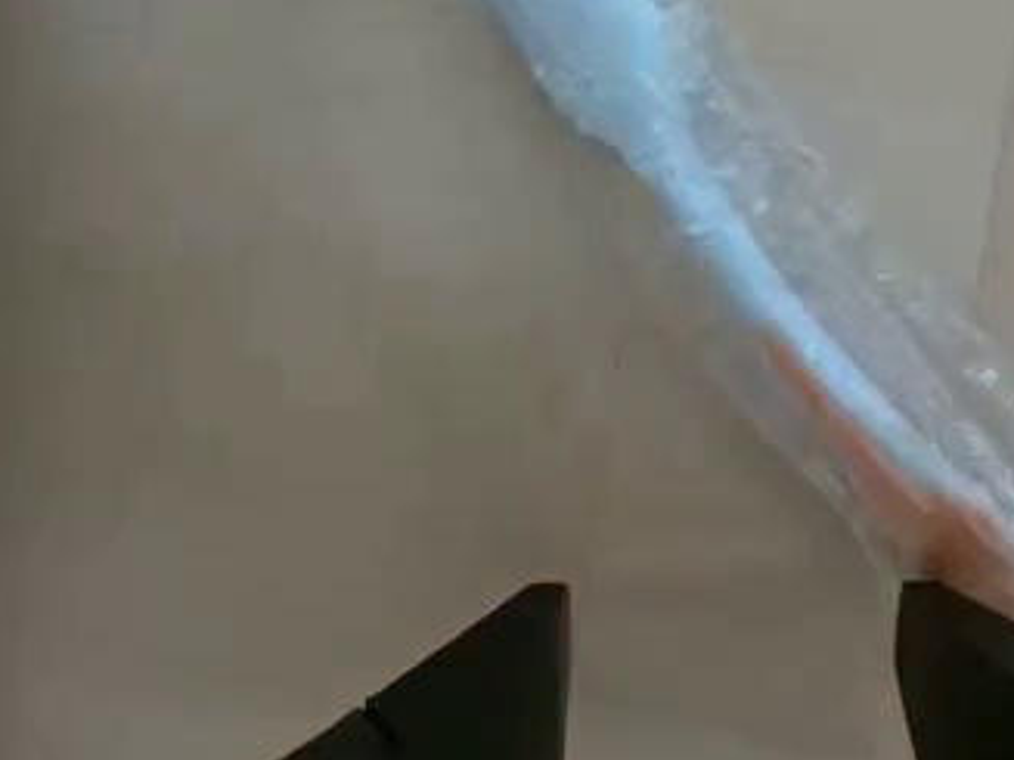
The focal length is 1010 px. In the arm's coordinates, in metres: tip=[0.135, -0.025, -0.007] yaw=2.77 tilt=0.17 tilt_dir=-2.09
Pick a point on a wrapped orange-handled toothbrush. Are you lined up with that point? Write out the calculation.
Wrapped orange-handled toothbrush: pixel (879, 448)
Spot straight below the gripper: (717, 574)
Offset right in the picture ≈ 0.019 m
Offset up in the picture ≈ 0.016 m
Picture right, in the arm's axes = (cos(yaw), sin(yaw)) = (cos(2.77), sin(2.77)) = (-0.932, 0.363)
Picture up, in the arm's axes = (-sin(yaw), cos(yaw)) = (-0.363, -0.932)
Move = offset right * picture right + offset up * picture up = 0.019 * (-0.932, 0.363) + 0.016 * (-0.363, -0.932) = (-0.024, -0.008) m
Goal = tip + move = (0.135, -0.025) + (-0.024, -0.008) = (0.111, -0.033) m
Distance to move = sqrt((-0.024)^2 + (-0.008)^2) = 0.025 m
Lined up (within 0.02 m)? 0.025 >= 0.02, so no
